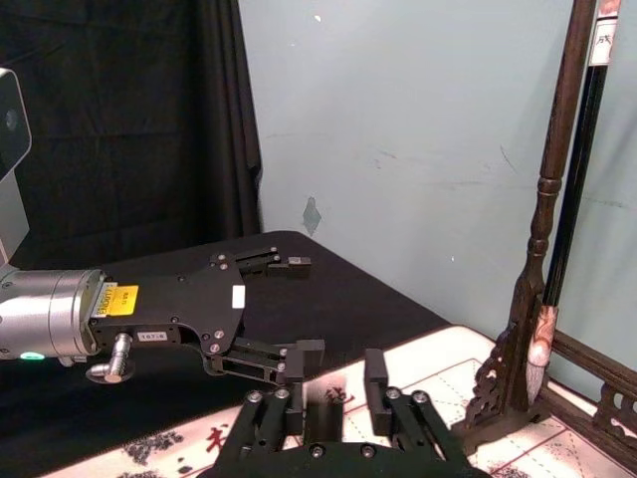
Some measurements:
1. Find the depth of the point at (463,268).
0.457 m.
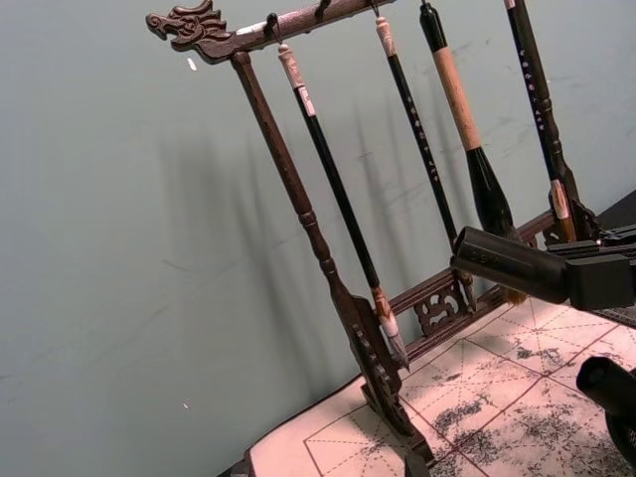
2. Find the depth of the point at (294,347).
0.408 m.
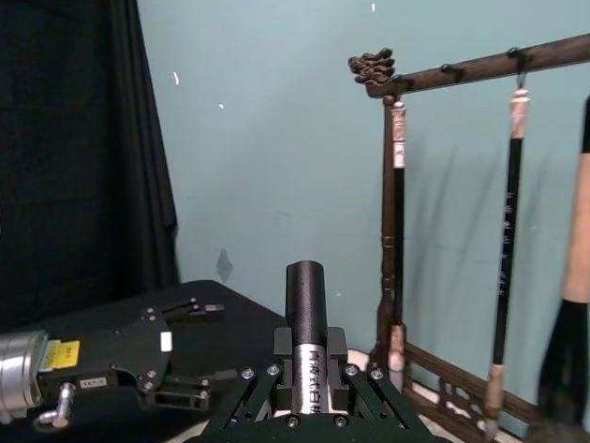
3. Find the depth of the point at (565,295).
0.210 m.
